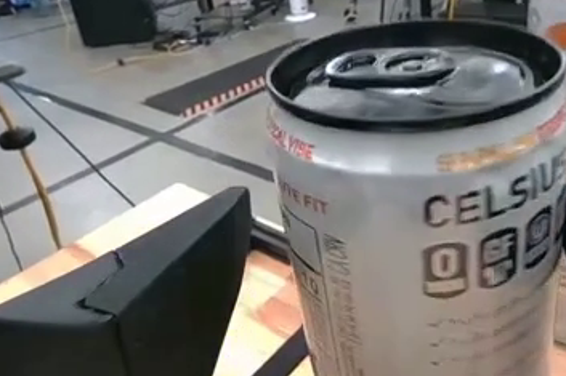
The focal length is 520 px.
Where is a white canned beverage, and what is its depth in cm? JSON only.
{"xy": [420, 111], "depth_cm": 8.1}
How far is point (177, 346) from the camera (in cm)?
7.3
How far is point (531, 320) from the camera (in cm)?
9.1
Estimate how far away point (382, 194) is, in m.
0.078
